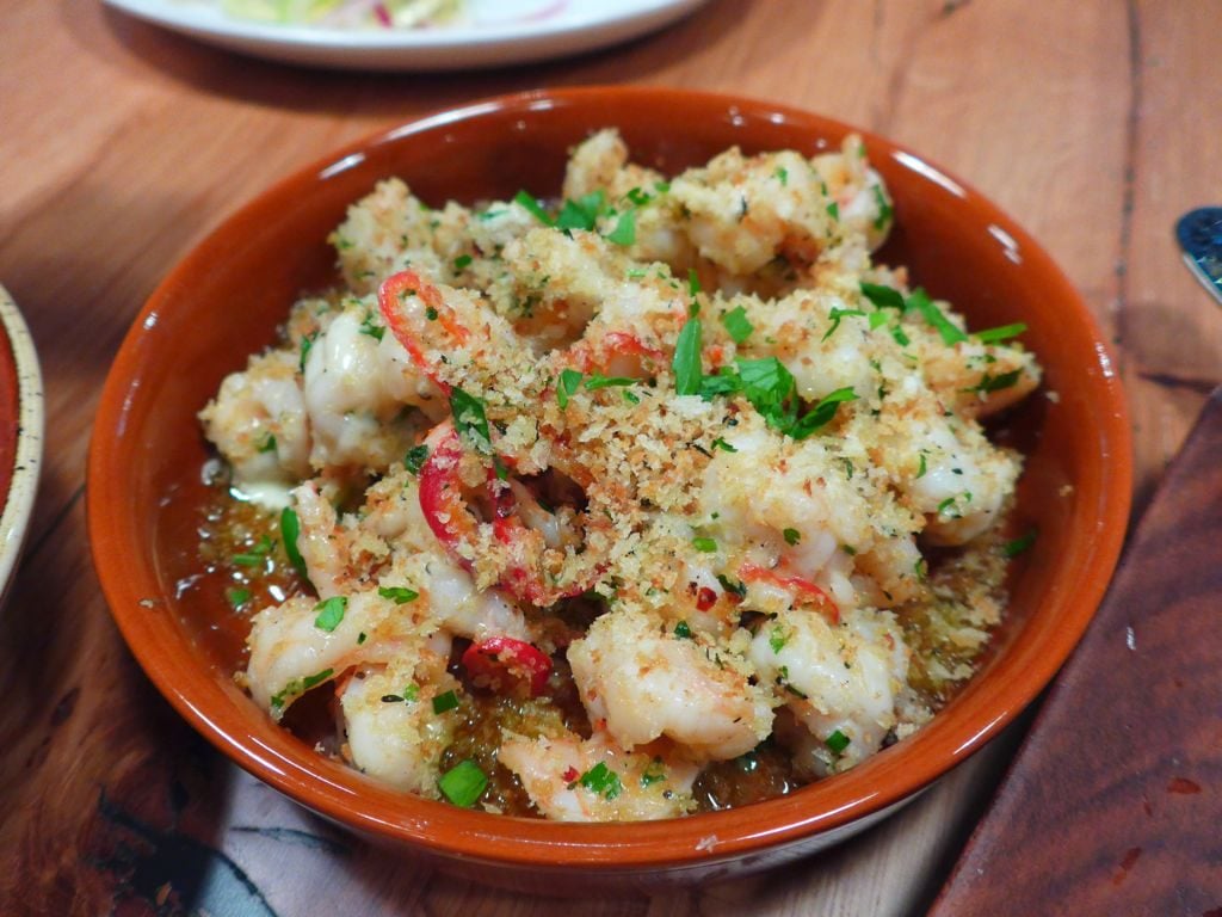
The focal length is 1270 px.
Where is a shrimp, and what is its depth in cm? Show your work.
Position in the image: (807, 511)
Edges: (709, 462), (914, 577)
Apparent size = √((914 - 709)² + (577 - 462)²) = 235 px
True size ≈ 3.8 cm
Distance = focal length × true size / apparent size = 1270 × 3.8 / 235 = 20.5 cm
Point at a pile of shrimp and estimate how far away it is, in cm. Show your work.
Position in the image: (622, 478)
Edges: (281, 533), (1037, 380)
Apparent size = √((1037 - 281)² + (533 - 380)²) = 771 px
True size ≈ 13.0 cm
Distance = focal length × true size / apparent size = 1270 × 13.0 / 771 = 21.4 cm
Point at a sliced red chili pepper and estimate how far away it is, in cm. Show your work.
Position in the image: (446, 492)
Edges: (438, 424), (463, 565)
Apparent size = √((463 - 438)² + (565 - 424)²) = 143 px
True size ≈ 2.3 cm
Distance = focal length × true size / apparent size = 1270 × 2.3 / 143 = 20.4 cm
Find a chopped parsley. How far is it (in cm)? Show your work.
Position in the image: (689, 358)
Edges: (685, 394), (691, 318)
Apparent size = √((691 - 685)² + (394 - 318)²) = 76 px
True size ≈ 1.3 cm
Distance = focal length × true size / apparent size = 1270 × 1.3 / 76 = 21.7 cm
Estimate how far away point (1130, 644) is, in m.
0.223
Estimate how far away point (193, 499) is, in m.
0.241
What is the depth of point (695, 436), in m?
0.212
